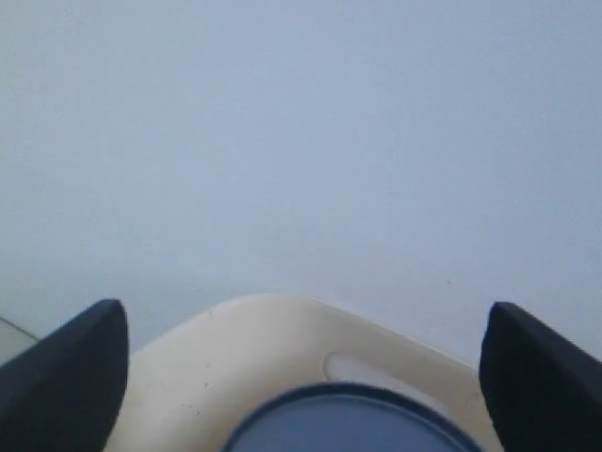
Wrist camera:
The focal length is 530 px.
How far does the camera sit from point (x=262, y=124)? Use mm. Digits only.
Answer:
323
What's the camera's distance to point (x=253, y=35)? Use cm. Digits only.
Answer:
31.3
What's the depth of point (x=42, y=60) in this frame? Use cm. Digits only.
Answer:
40.5
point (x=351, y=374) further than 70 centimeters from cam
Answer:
No.
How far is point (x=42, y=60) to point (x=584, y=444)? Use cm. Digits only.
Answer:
43.1
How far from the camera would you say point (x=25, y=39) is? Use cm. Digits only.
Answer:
40.9
